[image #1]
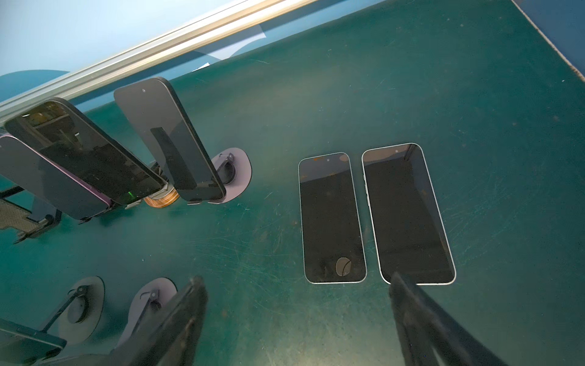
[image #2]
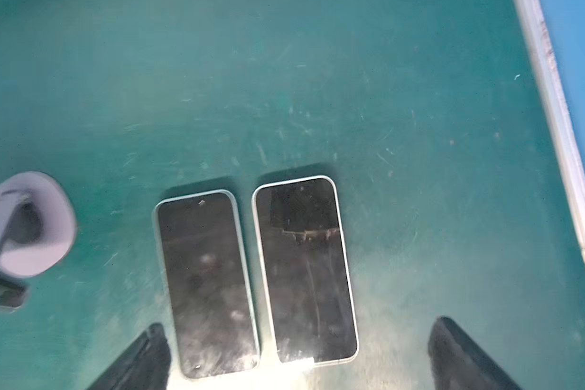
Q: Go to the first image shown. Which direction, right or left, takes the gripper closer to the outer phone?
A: Right
